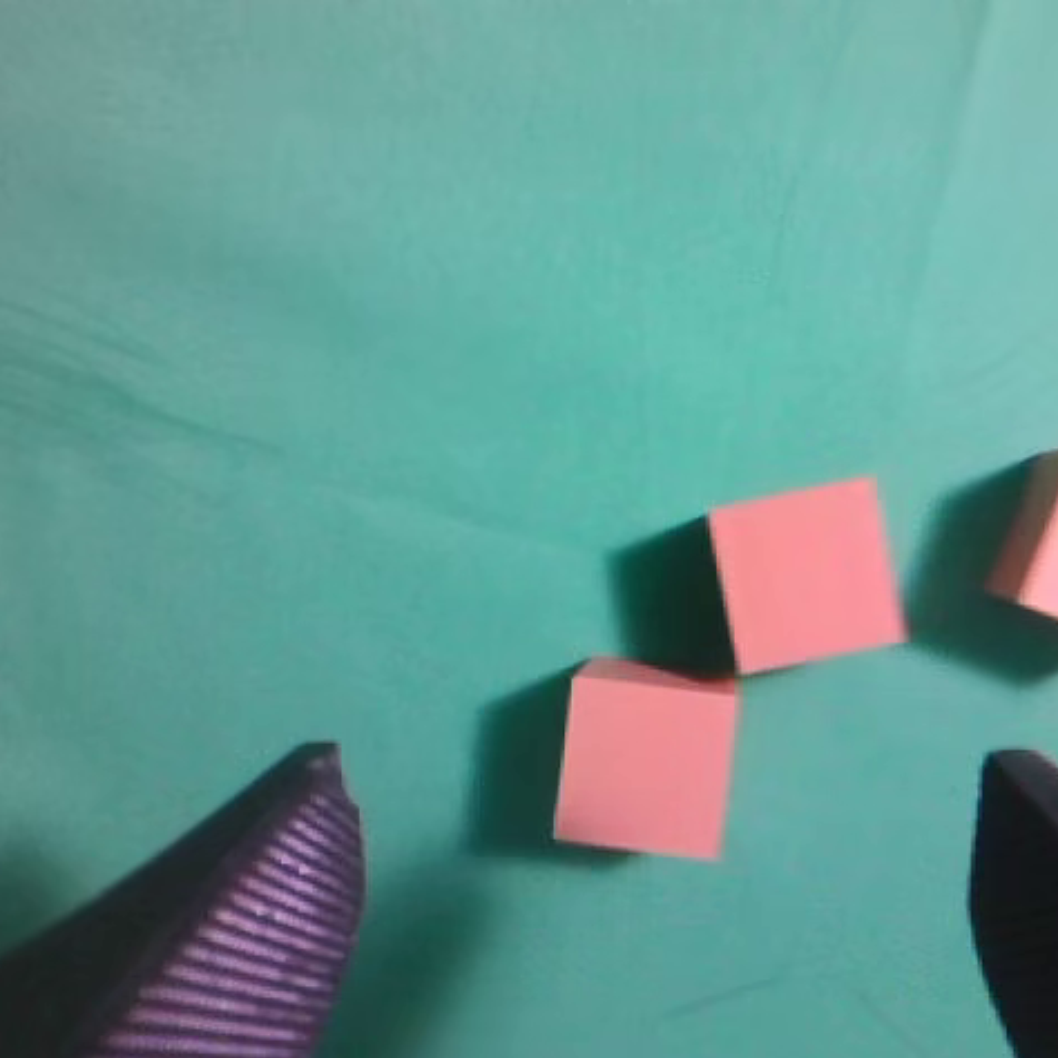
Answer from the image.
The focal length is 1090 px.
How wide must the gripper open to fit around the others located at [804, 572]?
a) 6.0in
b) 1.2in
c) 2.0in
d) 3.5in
b) 1.2in
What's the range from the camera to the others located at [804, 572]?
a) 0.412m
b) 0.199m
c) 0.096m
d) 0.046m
b) 0.199m
